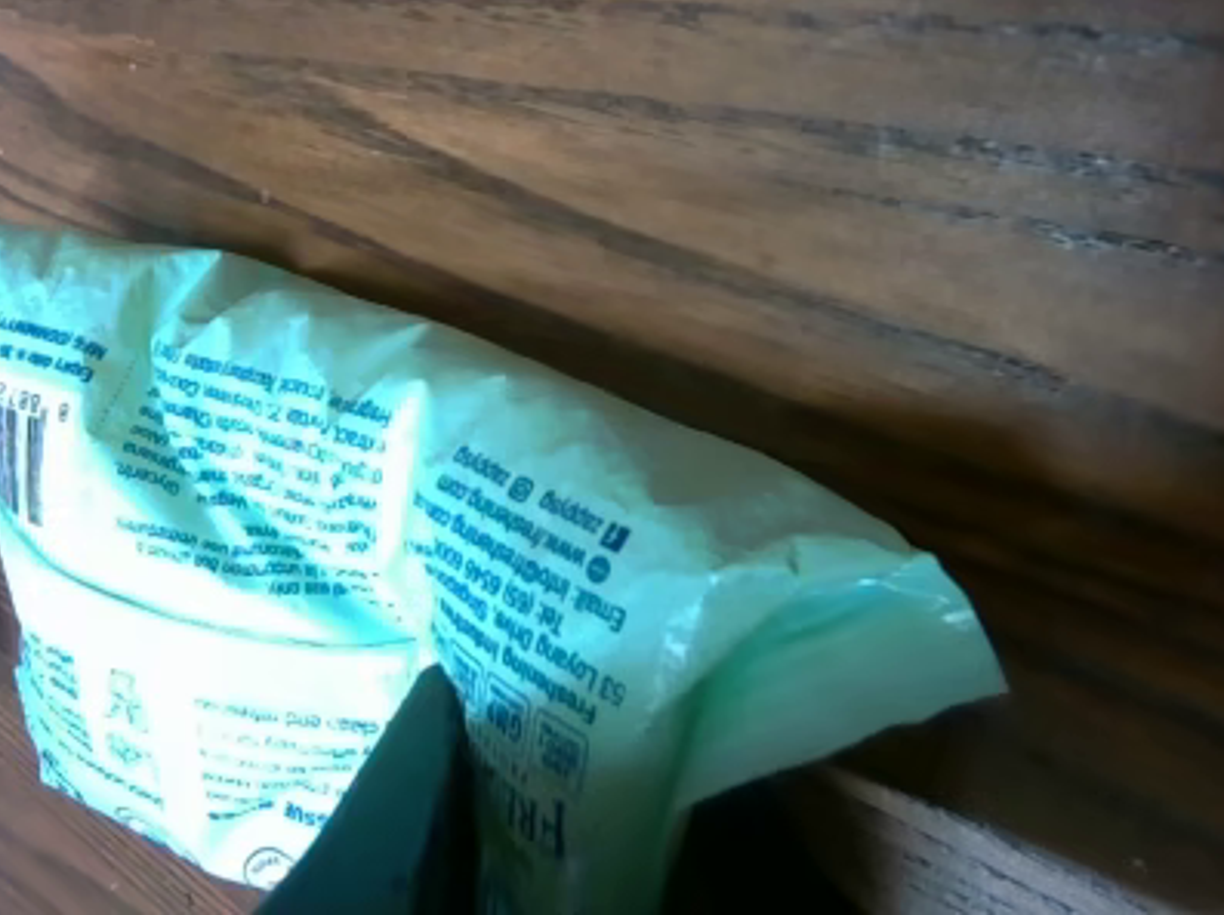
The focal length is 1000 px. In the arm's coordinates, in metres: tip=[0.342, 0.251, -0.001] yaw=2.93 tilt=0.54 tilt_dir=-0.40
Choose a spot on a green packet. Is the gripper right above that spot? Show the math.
Green packet: at (319, 500)
Where the gripper would land: (652, 657)
Error right in the image ≈ -0.027 m
Error up in the image ≈ 0.019 m
Image right, in the arm's axes = (cos(yaw), sin(yaw)) = (cos(2.93), sin(2.93)) = (-0.978, 0.210)
Image up, in the arm's axes = (-sin(yaw), cos(yaw)) = (-0.210, -0.978)
Move = error right × image right + error up × image up = -0.027 × (-0.978, 0.210) + 0.019 × (-0.210, -0.978) = (0.022, -0.024) m
Goal = tip + move = (0.342, 0.251) + (0.022, -0.024) = (0.364, 0.227) m
Distance to move = √(0.022² + (-0.024)²) = 0.033 m
Lined up (within 0.02 m)? 0.033 ≥ 0.02, so no
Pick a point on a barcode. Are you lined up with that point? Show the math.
Barcode: at (4, 426)
Where the gripper would land: (652, 657)
Error right in the image ≈ -0.075 m
Error up in the image ≈ 0.018 m
Image right, in the arm's axes = (cos(yaw), sin(yaw)) = (cos(2.93), sin(2.93)) = (-0.978, 0.210)
Image up, in the arm's axes = (-sin(yaw), cos(yaw)) = (-0.210, -0.978)
Move = error right × image right + error up × image up = -0.075 × (-0.978, 0.210) + 0.018 × (-0.210, -0.978) = (0.070, -0.033) m
Goal = tip + move = (0.342, 0.251) + (0.070, -0.033) = (0.412, 0.218) m
Distance to move = √(0.070² + (-0.033)²) = 0.077 m
Lined up (within 0.02 m)? 0.077 ≥ 0.02, so no
